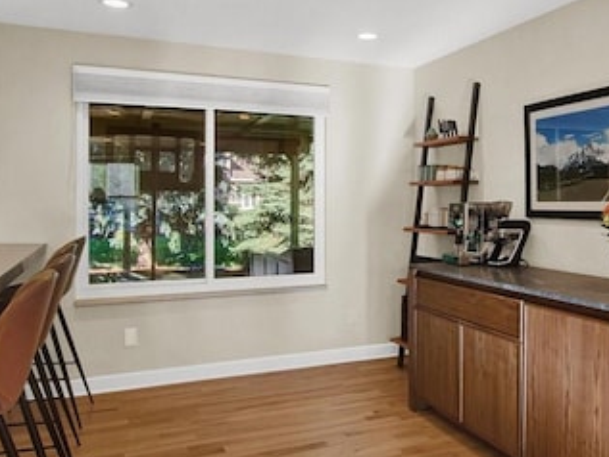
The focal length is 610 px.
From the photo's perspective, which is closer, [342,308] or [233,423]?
[233,423]

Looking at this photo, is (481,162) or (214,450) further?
(481,162)

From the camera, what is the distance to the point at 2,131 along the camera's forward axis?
159 inches

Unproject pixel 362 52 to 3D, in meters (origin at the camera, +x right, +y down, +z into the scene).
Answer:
(0.43, -1.29, 4.41)

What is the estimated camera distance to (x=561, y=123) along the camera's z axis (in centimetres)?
321

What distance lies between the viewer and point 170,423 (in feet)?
11.9

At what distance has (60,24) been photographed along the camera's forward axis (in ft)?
13.0

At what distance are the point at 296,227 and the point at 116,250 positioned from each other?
1.27m

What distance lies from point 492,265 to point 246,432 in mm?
1633

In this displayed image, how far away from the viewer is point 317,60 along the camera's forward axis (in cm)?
461

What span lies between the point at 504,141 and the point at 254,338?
88.5 inches

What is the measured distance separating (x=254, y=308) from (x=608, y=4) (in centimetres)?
304

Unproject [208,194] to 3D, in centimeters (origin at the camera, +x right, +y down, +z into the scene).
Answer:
(-66, -25, 447)

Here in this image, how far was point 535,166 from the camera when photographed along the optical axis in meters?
3.45

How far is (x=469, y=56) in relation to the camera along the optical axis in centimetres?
409

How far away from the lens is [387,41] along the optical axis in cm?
406

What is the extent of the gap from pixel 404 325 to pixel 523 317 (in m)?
2.10

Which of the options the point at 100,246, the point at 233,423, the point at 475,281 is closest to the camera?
the point at 475,281

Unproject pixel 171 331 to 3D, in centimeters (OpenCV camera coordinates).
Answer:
(-87, 69, 438)

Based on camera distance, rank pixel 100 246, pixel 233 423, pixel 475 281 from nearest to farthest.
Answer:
1. pixel 475 281
2. pixel 233 423
3. pixel 100 246

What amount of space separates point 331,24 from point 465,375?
220 cm

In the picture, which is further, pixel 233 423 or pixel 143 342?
pixel 143 342

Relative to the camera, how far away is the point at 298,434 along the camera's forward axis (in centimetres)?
337
